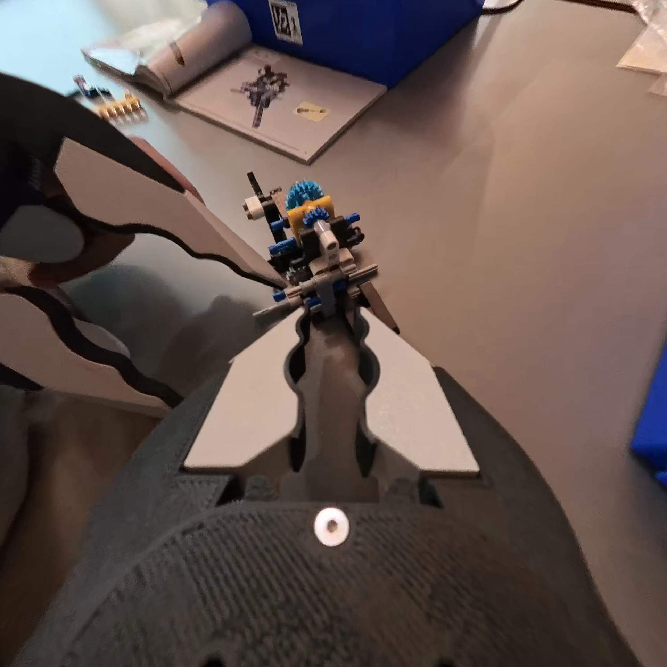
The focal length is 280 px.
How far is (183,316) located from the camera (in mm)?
187

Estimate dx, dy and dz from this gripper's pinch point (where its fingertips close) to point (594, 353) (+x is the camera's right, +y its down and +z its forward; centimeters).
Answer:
(14.6, 2.5, 0.4)

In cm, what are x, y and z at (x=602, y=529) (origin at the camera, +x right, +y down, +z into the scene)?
(12.0, 8.8, 12.5)

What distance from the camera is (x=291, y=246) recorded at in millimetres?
159

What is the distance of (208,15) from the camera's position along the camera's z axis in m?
0.299

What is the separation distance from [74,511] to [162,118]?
0.349m

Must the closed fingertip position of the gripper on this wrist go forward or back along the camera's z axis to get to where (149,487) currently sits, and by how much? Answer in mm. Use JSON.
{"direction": "back", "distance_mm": 93}

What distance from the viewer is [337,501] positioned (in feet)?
0.450

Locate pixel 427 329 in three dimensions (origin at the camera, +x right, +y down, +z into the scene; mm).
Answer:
(57, -2, 170)

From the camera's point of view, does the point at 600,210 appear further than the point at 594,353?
Yes

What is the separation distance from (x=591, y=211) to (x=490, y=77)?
0.181 metres

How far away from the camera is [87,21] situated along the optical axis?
40.1 cm

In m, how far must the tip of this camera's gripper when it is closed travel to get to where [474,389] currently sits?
0.090

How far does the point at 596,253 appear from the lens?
0.600ft

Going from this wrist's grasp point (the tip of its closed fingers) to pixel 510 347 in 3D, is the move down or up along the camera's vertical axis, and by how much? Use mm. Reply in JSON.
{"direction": "down", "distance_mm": 22}

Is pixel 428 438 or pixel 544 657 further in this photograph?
pixel 428 438

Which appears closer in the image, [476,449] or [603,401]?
[476,449]

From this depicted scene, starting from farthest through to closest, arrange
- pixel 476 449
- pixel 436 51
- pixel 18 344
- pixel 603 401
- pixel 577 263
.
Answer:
pixel 436 51 > pixel 577 263 > pixel 603 401 > pixel 18 344 > pixel 476 449

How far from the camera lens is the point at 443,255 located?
0.629ft

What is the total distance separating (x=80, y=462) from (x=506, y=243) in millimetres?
322

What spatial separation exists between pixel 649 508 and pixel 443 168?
0.789ft

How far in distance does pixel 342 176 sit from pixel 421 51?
0.179 meters

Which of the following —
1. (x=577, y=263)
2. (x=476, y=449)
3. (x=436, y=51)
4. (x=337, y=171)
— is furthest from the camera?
(x=436, y=51)

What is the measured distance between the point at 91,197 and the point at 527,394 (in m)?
0.221

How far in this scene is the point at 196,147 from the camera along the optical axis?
10.29 inches

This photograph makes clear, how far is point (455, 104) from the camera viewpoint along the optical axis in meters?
0.259

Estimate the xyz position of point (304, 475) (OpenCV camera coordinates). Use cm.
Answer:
(-1.5, 7.2, 14.3)
